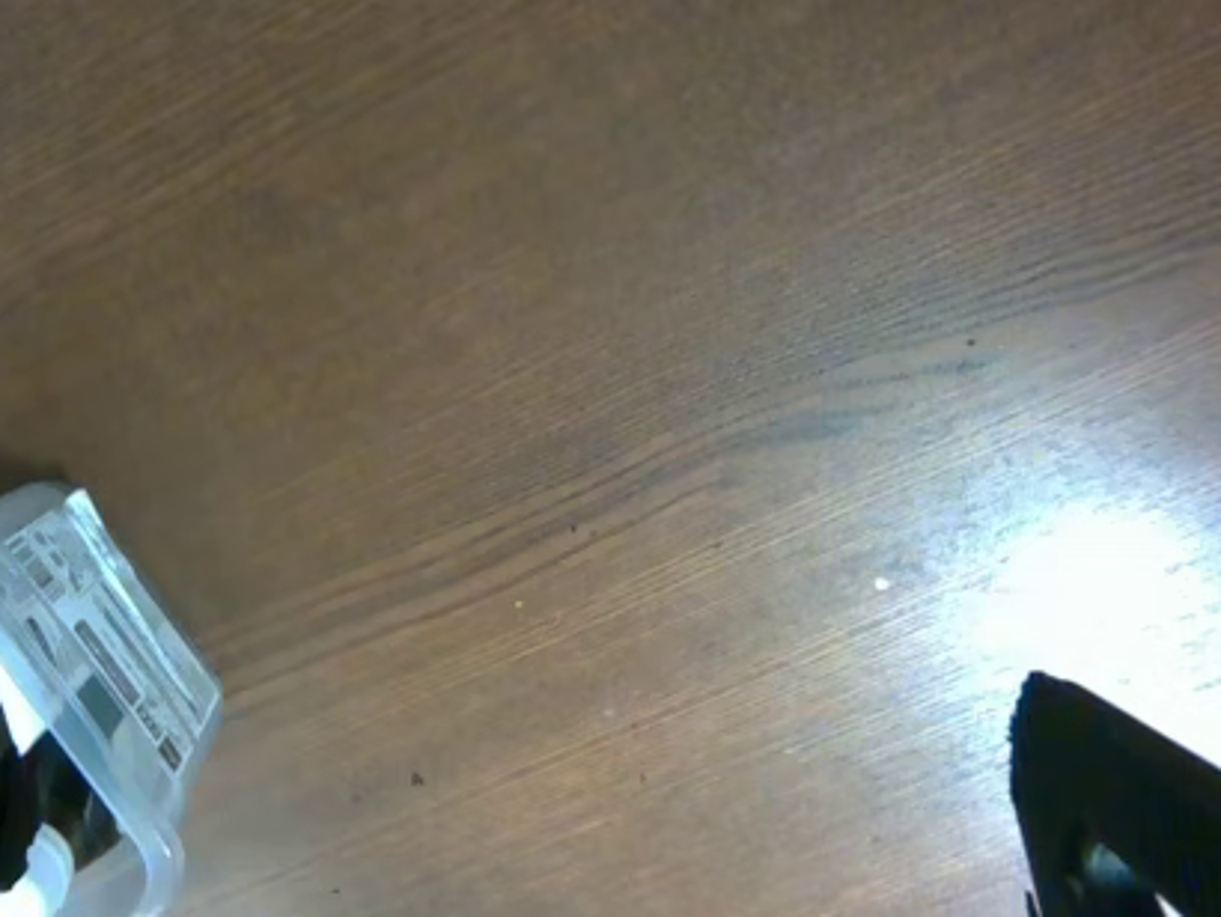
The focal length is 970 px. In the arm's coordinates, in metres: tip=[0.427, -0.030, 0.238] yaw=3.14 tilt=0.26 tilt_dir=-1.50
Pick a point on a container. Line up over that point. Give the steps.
Container: at (25, 561)
Where the gripper would land: (494, 369)
Error right in the image: about -0.137 m
Error up in the image: about -0.047 m
Image right, in the arm's axes = (cos(yaw), sin(yaw)) = (cos(3.14), sin(3.14)) = (-1.000, 0.002)
Image up, in the arm's axes = (-sin(yaw), cos(yaw)) = (-0.002, -1.000)
Move = error right * image right + error up * image up = -0.137 * (-1.000, 0.002) + (-0.047) * (-0.002, -1.000) = (0.137, 0.047) m
Target = tip + move = (0.427, -0.030) + (0.137, 0.047) = (0.564, 0.017) m
Length of the move = sqrt(0.137^2 + 0.047^2) = 0.145 m
Lined up to begin with (within 0.02 m)? 0.145 >= 0.02, so no
